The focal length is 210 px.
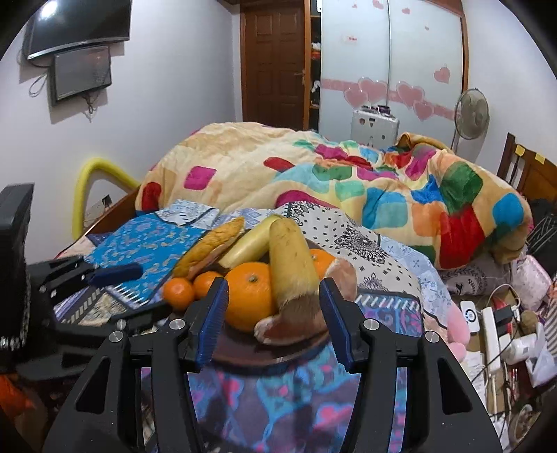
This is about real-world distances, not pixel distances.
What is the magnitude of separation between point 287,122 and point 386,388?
2664 mm

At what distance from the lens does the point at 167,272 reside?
0.860ft

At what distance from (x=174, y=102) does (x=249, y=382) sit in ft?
6.25

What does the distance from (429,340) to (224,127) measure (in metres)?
0.86

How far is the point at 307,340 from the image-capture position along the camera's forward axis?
6.73 inches

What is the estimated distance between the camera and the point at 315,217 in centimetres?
40.2

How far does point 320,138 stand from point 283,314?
964 mm

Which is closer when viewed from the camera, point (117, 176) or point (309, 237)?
point (309, 237)

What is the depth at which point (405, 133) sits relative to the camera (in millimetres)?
782

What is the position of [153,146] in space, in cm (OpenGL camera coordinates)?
(-88.5, 63.0, -134.9)

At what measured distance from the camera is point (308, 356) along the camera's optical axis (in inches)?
6.86

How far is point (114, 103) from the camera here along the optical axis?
88.7 cm

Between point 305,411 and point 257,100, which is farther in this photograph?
point 257,100

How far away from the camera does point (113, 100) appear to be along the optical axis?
87.2 centimetres

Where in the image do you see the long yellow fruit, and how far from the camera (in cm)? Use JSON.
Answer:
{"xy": [291, 263], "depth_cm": 15.7}

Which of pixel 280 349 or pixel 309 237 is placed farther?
pixel 309 237

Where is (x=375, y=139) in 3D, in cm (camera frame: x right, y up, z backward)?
(75.8, 67.5, -135.2)

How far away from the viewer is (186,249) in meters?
0.30

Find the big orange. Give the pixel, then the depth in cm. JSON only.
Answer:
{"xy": [249, 296], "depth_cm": 16.9}
